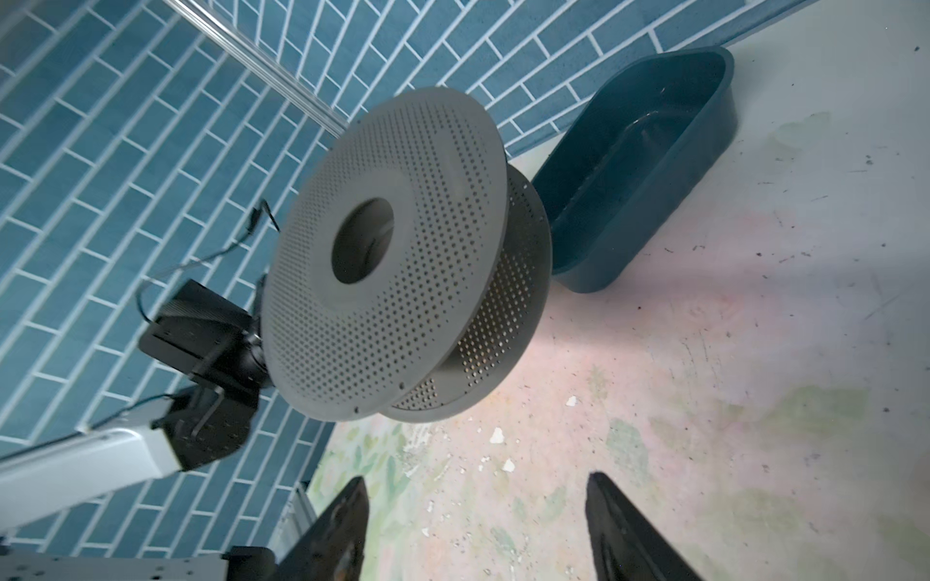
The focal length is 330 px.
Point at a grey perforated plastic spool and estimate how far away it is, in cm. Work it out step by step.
Pixel: (492, 344)
Endpoints: (433, 421), (542, 207)
Size in the image = sqrt((542 - 433)^2 + (421 - 207)^2) = 240 px
True size: about 14.9 cm
Depth = focal length * true size / size in the image = 330 * 14.9 / 240 = 20.5 cm
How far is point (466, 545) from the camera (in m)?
0.343
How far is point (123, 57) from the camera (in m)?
0.575
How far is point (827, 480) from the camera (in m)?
0.185
